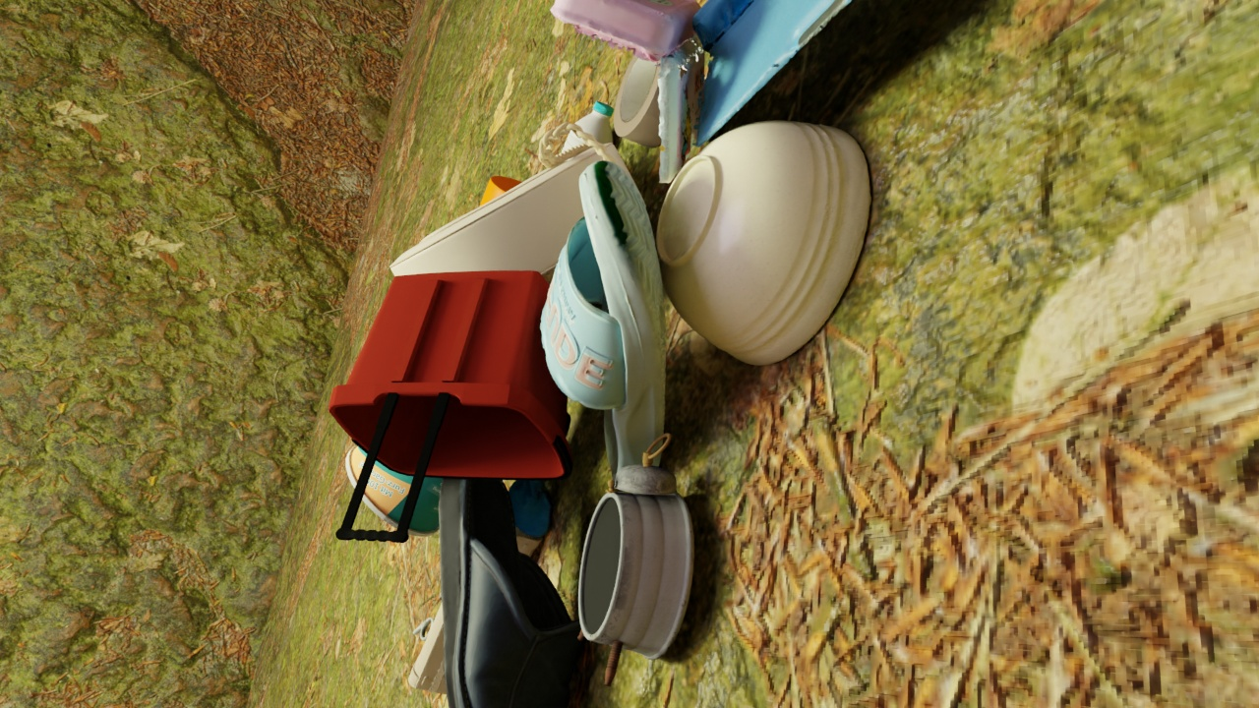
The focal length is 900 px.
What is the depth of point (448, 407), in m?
0.532
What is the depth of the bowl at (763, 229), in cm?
53.8
